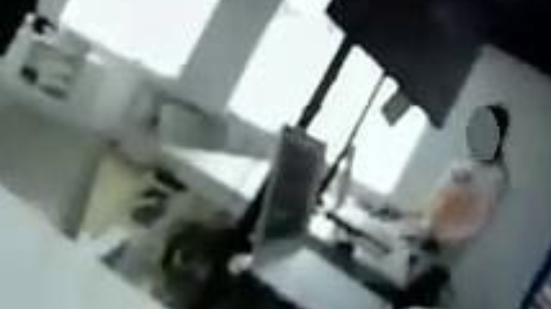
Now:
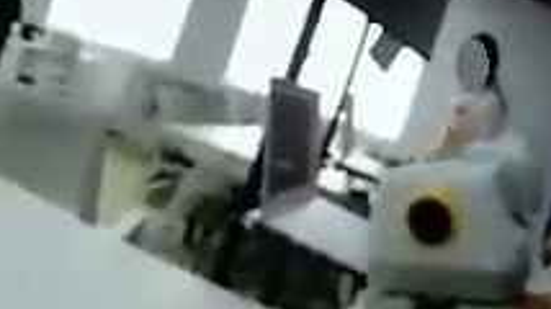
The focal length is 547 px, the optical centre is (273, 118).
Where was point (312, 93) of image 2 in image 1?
[319, 144]
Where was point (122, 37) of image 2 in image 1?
[132, 46]
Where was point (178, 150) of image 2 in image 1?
[172, 173]
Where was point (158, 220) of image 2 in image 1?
[140, 238]
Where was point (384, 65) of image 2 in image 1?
[392, 121]
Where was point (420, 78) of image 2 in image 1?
[423, 134]
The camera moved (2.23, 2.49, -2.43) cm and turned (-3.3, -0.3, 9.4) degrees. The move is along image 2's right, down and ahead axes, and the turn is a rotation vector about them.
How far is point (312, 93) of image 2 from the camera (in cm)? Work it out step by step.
Match in image 1: (319, 144)
Lens distortion: small
With the camera's turn undone = (319, 144) rotated by (3.3, 0.3, -9.4) degrees = (323, 105)
Disparity in y = 105 - 93 = 12 px
Pixels from centre = 105 - 118 = -13 px
Depth = (focal length × move down - pixels from centre × move ahead) / disparity = (547 × 2.49 - (-13) × (-2.43)) / 12 = (1362.03 - 31.59) / 12 = 1330.44 / 12 = 110.9 cm
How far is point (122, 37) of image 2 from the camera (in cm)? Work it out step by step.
Match in image 1: (132, 46)
Lens distortion: too large to triangulate
Estimated depth ≈ 509.4 cm
